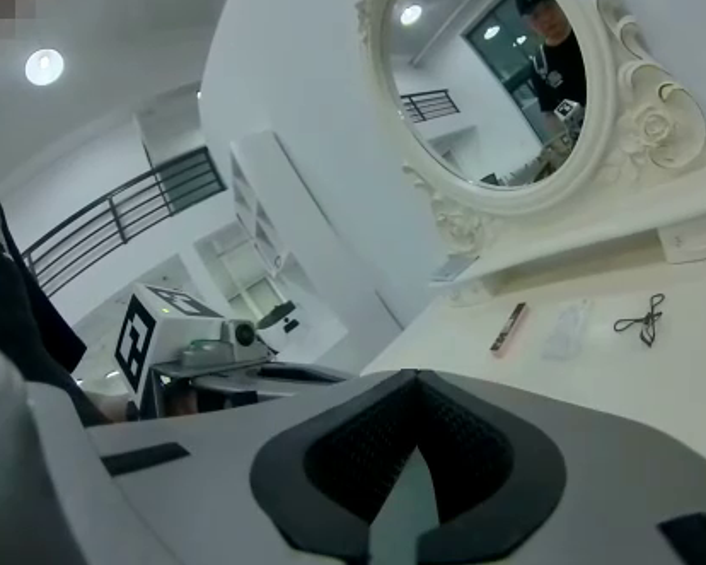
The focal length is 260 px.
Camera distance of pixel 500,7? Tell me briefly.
Close to 27.5 centimeters.

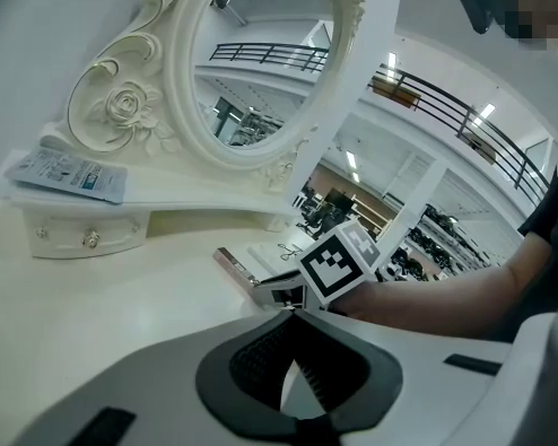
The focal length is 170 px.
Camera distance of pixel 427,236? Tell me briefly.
Close to 213.8 centimeters.

